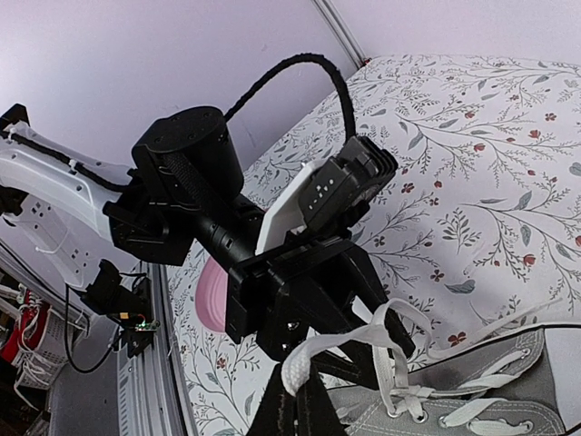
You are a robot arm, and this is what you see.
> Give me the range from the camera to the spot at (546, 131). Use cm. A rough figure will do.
27 centimetres from the camera.
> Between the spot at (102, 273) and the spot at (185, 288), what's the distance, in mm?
153 millimetres or so.
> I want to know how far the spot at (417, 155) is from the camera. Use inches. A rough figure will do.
Somewhere near 15 inches.
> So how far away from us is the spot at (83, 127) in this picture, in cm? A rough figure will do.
Roughly 55 centimetres.
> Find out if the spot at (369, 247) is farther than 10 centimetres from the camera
Yes
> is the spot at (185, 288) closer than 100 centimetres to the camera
Yes
